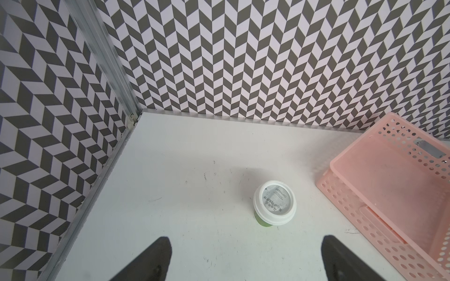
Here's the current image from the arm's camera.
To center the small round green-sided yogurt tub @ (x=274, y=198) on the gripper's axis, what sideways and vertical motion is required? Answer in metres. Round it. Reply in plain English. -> Go 0.06 m right and 0.11 m down.
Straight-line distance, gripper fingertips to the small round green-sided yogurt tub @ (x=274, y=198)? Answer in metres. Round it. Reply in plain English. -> About 0.19 m.
